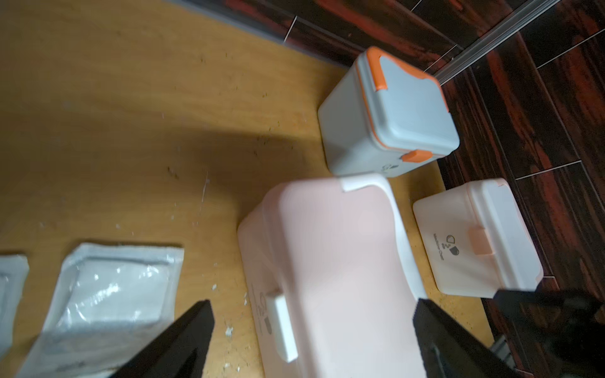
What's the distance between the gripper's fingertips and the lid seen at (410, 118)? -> 31.2 centimetres
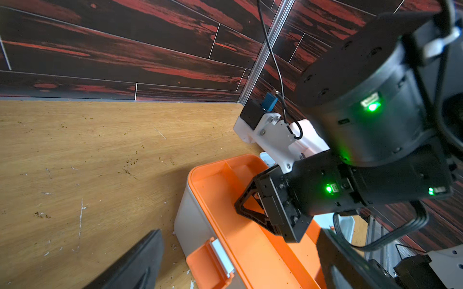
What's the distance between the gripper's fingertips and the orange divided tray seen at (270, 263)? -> 14.7 centimetres
